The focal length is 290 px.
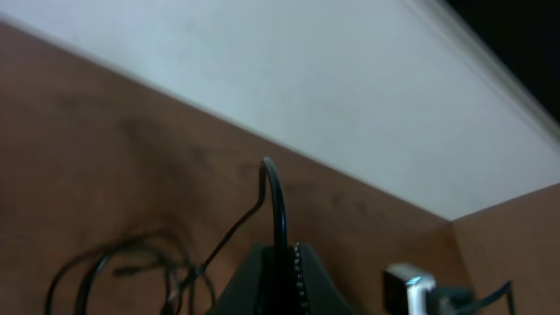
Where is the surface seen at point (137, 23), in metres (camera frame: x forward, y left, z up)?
(0.409, 0.210, 0.196)

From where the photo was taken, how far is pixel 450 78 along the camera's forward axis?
49.0cm

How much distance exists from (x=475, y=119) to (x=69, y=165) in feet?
2.310

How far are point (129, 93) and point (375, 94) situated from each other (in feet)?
1.405

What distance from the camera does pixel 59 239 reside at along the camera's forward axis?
0.323 m

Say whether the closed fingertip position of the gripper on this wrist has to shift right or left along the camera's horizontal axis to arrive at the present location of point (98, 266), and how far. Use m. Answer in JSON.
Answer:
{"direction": "left", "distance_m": 0.217}

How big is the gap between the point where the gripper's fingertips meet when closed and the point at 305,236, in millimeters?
472

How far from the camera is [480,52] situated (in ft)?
1.496

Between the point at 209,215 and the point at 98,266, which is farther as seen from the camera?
the point at 209,215

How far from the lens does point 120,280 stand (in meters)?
0.340

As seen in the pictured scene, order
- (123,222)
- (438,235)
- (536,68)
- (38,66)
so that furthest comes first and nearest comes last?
(438,235)
(536,68)
(38,66)
(123,222)

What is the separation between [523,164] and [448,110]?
13.00 inches

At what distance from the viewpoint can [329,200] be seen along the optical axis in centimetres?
64.1

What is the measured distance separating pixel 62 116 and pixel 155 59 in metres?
0.158

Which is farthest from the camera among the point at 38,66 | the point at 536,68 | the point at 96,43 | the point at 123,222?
the point at 536,68

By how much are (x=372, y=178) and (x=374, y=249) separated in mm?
183

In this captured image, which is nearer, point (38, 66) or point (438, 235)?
point (38, 66)

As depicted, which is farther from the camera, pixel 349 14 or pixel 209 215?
pixel 209 215

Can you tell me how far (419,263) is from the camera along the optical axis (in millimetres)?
734

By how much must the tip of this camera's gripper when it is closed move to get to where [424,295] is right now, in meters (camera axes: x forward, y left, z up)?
(0.132, -0.116, -0.077)

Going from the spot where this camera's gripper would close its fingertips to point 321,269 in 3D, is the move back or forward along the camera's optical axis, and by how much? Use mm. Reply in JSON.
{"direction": "back", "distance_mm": 22}

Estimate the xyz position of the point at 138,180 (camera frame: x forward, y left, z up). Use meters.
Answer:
(0.410, 0.208, -0.033)

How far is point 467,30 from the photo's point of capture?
1.426 feet

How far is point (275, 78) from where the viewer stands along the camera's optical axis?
489mm

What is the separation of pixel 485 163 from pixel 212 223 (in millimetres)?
662

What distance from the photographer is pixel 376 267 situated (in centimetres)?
62.9

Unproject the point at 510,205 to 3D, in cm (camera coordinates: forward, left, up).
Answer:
(83.3, -67.7, -14.0)
